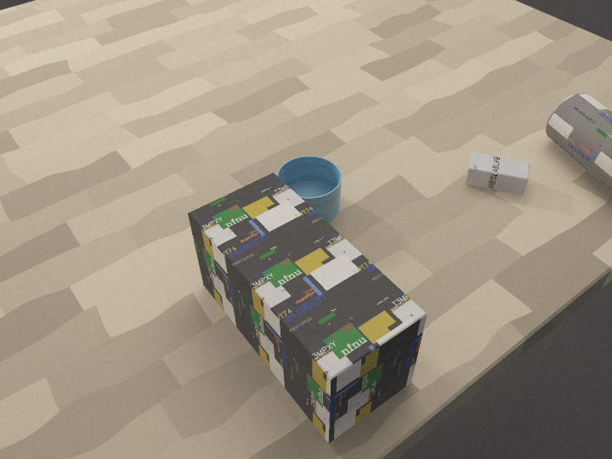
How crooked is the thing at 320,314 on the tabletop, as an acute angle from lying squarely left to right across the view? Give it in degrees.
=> Roughly 54 degrees
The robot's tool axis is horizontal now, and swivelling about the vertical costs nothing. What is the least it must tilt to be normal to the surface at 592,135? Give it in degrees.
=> Roughly 40 degrees
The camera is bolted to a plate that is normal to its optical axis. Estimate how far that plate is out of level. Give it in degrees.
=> Roughly 44 degrees
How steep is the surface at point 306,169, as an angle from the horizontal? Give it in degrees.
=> Roughly 90 degrees
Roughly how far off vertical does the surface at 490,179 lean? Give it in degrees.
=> Roughly 0 degrees
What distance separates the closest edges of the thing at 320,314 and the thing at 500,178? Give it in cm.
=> Roughly 18.5 centimetres
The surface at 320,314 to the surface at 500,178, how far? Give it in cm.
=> Roughly 26.9 centimetres
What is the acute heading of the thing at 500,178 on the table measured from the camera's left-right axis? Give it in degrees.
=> Roughly 17 degrees
